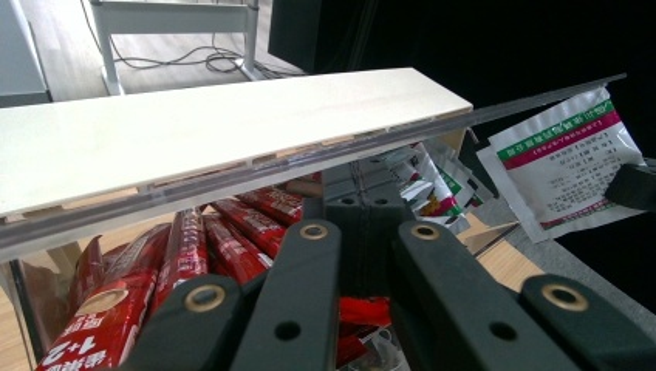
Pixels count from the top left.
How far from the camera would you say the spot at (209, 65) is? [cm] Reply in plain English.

Seen from the camera, the spot at (209, 65) lies at a depth of 208.2 centimetres.

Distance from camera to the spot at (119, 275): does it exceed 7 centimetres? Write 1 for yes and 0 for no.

1

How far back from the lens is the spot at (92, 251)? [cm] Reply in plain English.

The camera sees the spot at (92, 251) at a depth of 17.6 centimetres.

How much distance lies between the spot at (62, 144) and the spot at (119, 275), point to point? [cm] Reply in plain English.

In the real scene, the spot at (62, 144) and the spot at (119, 275) are separated by 5.7 centimetres, point to point.

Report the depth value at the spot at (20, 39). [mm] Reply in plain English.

The range from the camera to the spot at (20, 39) is 1322 millimetres.

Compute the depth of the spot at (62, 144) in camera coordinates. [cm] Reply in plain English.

From the lens, the spot at (62, 144) is about 13.3 centimetres away.

